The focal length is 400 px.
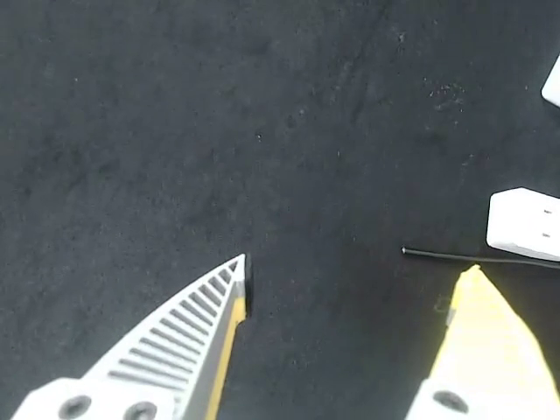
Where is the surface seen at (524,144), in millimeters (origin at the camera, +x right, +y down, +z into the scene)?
(143, -34, 224)

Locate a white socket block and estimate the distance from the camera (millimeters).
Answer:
[524, 223], 198 millimeters

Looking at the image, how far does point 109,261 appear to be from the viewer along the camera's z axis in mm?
216

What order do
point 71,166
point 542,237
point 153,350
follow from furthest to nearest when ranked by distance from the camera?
1. point 71,166
2. point 542,237
3. point 153,350

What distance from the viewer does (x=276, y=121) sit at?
0.224m

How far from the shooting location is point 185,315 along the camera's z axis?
0.099 meters

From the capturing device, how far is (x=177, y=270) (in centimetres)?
21.6

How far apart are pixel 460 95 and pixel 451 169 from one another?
0.140 ft

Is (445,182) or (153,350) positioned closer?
(153,350)

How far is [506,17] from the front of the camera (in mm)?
232

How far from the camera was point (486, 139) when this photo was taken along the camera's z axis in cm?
22.4

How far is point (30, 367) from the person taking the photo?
0.691 feet

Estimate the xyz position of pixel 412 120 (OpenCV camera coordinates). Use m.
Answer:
(0.080, -0.048, 0.225)

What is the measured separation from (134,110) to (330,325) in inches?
6.31

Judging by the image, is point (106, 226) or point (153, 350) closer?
point (153, 350)

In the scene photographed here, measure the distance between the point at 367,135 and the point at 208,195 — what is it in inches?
3.73

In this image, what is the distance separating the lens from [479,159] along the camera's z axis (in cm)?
22.3

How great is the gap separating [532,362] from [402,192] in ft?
0.478
